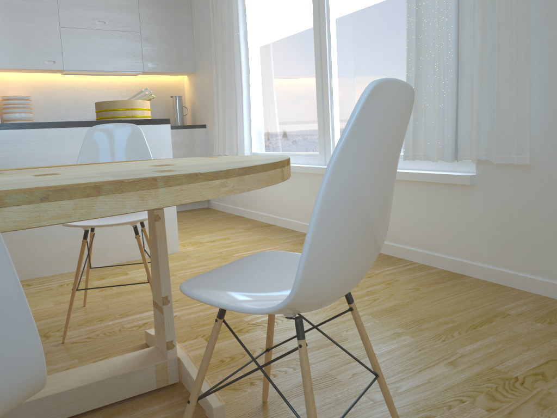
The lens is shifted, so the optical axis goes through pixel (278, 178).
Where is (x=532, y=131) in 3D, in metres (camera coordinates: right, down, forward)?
(1.16, -0.21, 2.21)

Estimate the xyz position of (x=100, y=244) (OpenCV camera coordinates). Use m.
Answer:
(-1.16, 0.43, 3.16)

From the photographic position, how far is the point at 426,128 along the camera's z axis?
256cm

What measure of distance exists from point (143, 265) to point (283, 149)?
165 centimetres

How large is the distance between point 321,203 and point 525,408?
3.31 ft

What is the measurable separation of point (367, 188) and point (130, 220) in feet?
4.96

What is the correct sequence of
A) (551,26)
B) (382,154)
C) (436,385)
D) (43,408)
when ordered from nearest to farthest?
(382,154)
(43,408)
(436,385)
(551,26)

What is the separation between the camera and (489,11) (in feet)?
7.34

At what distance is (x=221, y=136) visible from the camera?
15.9 ft

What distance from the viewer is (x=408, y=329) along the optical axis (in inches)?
76.1

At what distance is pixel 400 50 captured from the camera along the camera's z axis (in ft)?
9.72

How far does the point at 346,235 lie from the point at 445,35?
188cm

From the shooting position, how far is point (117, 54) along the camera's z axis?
507 centimetres

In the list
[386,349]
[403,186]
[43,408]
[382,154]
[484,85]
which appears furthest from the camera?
[403,186]

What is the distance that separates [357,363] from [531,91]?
57.2 inches

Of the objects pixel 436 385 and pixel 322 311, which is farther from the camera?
pixel 322 311

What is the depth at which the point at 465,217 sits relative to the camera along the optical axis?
256 centimetres

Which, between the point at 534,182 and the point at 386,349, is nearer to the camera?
the point at 386,349

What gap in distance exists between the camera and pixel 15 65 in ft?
15.1

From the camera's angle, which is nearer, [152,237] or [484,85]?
[152,237]

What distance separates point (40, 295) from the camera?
2606mm

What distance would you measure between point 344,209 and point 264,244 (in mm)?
2703

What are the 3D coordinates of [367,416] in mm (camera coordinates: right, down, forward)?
(252, 671, 1357)
